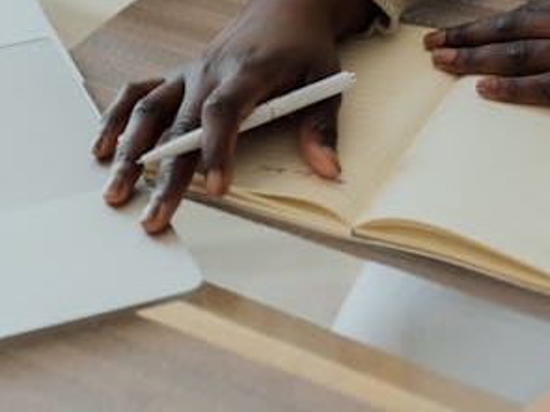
From the viewpoint of this photo, the white pen seen at (x=260, y=114) is 1.173 meters away.
Judging by eye, pixel (x=485, y=43) is 1.241 meters from the camera.
The camera sees the open notebook seen at (x=485, y=183) at a depth of 1.127 meters.
The estimated distance from the notebook page seen at (x=543, y=187) to the open notebook seen at (x=485, y=183) is 0.030 meters.
The camera sees the notebook page seen at (x=543, y=187) at a depth of 1.123 meters.
Pixel (x=426, y=206) sits 1.110 meters from the camera.
The depth at pixel (x=481, y=295) is 1.078 meters.
